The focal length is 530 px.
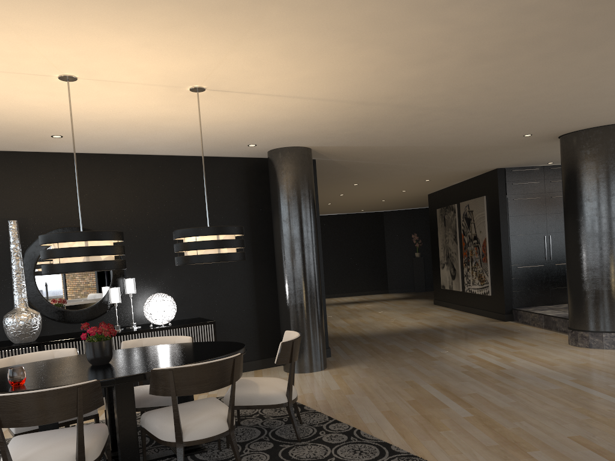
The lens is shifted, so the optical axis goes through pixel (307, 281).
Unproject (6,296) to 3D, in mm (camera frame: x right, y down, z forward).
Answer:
(-3138, 162, 5524)

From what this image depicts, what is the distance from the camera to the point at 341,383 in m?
5.79

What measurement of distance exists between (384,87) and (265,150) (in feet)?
7.94

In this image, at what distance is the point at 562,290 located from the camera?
31.4 ft

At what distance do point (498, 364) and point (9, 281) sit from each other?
17.9 feet

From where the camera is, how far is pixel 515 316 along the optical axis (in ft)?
30.9

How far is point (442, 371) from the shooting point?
19.7 feet

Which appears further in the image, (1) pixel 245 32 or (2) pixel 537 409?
(2) pixel 537 409

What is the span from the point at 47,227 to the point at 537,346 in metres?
6.22

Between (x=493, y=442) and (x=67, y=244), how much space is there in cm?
321

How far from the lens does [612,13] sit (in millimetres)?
3185

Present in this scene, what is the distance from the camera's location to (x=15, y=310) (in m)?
5.19

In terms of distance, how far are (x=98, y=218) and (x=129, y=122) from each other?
1.56m

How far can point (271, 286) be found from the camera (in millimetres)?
6944

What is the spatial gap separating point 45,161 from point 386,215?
42.8 ft

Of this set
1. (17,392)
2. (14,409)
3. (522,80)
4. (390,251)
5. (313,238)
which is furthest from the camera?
(390,251)

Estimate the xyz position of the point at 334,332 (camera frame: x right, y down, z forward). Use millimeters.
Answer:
(489, 934, 9709)

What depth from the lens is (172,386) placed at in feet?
10.5

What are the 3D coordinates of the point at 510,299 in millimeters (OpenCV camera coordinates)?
(3640, 322, 9493)

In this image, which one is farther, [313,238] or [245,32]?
[313,238]

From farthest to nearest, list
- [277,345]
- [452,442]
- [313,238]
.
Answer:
[277,345], [313,238], [452,442]

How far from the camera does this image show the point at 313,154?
692 centimetres

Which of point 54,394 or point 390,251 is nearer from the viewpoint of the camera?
point 54,394
